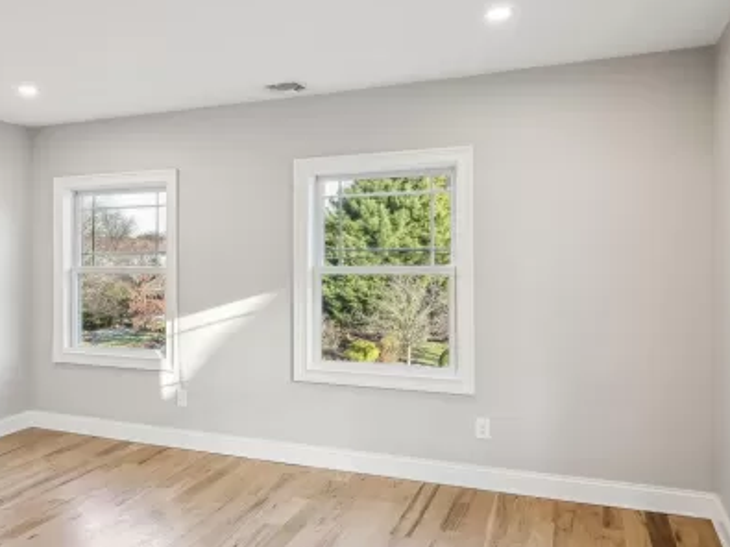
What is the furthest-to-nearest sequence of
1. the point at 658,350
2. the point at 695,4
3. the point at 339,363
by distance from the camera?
1. the point at 339,363
2. the point at 658,350
3. the point at 695,4

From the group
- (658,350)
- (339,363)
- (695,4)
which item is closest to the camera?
(695,4)

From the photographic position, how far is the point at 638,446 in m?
3.59

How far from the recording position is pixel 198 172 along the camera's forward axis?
14.5 feet

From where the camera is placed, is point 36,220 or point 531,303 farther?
point 36,220

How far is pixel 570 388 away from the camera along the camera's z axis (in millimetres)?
3682

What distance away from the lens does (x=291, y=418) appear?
4.22 meters

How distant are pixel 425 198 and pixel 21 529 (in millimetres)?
2911

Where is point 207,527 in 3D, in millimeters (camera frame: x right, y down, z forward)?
(-807, 1287, 3203)

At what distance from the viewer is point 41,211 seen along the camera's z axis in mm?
4899

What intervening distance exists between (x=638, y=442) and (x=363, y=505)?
150 cm

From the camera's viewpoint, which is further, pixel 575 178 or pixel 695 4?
pixel 575 178

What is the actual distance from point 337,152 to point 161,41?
1.39m

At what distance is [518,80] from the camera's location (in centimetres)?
373

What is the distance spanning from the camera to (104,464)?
409 centimetres

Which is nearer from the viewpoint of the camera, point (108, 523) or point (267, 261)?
point (108, 523)

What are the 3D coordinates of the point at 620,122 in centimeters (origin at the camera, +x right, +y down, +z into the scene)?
(134, -81, 357)

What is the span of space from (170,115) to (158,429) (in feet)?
7.50

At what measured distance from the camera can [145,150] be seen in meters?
4.55

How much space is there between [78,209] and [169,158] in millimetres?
1076

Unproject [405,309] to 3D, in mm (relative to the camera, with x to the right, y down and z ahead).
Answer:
(241, 225, 4135)

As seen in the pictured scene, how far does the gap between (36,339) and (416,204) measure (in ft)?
10.6

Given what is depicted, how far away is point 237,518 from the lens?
3321mm
